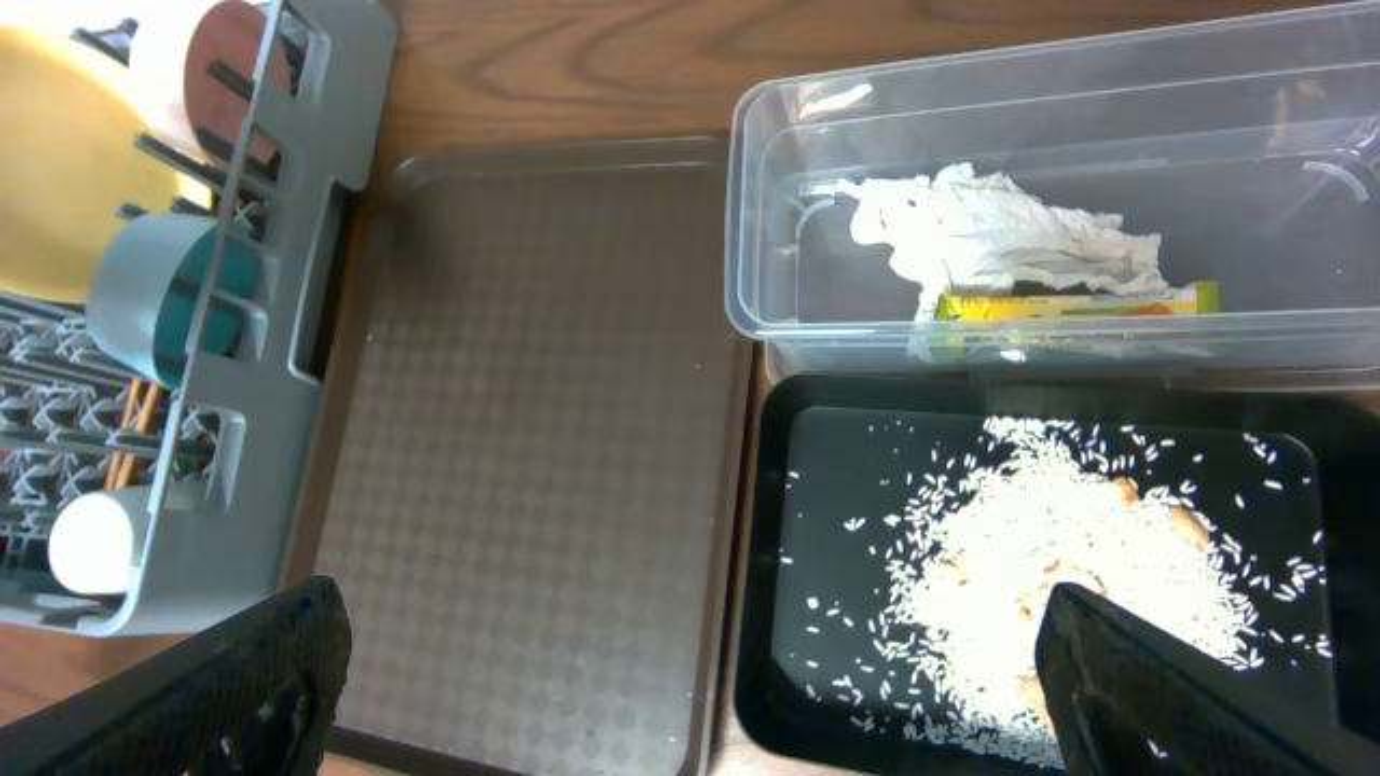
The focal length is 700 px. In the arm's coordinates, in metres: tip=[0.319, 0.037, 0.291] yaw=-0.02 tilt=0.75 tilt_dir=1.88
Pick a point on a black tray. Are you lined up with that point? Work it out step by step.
Black tray: pixel (1320, 432)
Going straight down, the gripper lands at: (850, 597)
Error right in the image ~ 0.220 m
Error up in the image ~ 0.074 m
Image right, in the arm's axes = (cos(yaw), sin(yaw)) = (cos(-0.02), sin(-0.02)) = (1.000, -0.020)
Image up, in the arm's axes = (-sin(yaw), cos(yaw)) = (0.020, 1.000)
Move = error right * image right + error up * image up = 0.220 * (1.000, -0.020) + 0.074 * (0.020, 1.000) = (0.221, 0.070) m
Target = tip + move = (0.319, 0.037) + (0.221, 0.070) = (0.540, 0.107) m
Length of the move = sqrt(0.221**2 + 0.070**2) = 0.232 m
Lined up (within 0.02 m)? 0.232 >= 0.02, so no
